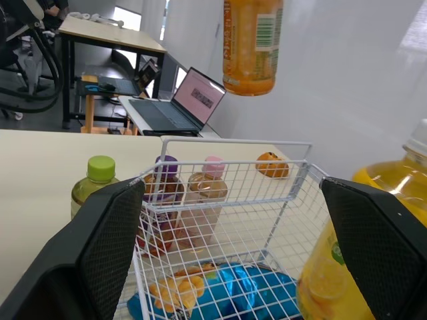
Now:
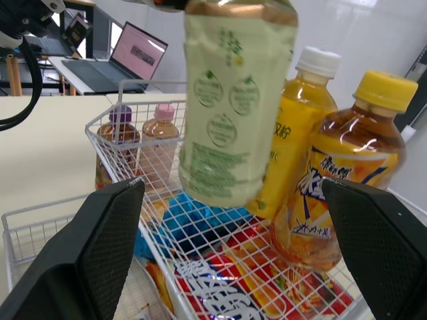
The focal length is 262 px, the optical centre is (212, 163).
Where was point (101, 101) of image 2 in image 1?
[155, 142]
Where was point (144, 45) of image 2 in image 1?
[204, 89]
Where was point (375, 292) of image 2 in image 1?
on the gripper
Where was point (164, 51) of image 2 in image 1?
[223, 95]
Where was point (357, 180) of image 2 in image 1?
out of view
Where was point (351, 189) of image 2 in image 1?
on the gripper
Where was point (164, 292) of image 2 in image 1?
out of view
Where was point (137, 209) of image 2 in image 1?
on the gripper
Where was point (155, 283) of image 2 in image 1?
out of view
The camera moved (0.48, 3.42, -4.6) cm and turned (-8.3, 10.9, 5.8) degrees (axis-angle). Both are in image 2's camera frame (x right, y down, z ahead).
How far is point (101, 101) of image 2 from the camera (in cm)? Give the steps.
In image 1: (155, 142)
Lens distortion: small
With the camera's turn undone = (155, 142) rotated by (8.3, -10.9, -5.8) degrees = (94, 110)
Parallax in y = 110 - 101 = 9 px, too small to triangulate
Depth: about 69.6 cm
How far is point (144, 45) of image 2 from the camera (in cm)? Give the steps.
In image 1: (204, 89)
Lens distortion: small
With the camera's turn undone = (204, 89) rotated by (8.3, -10.9, -5.8) degrees = (141, 47)
Parallax in x = 141 - 144 = -3 px, too small to triangulate
Depth: about 120.8 cm
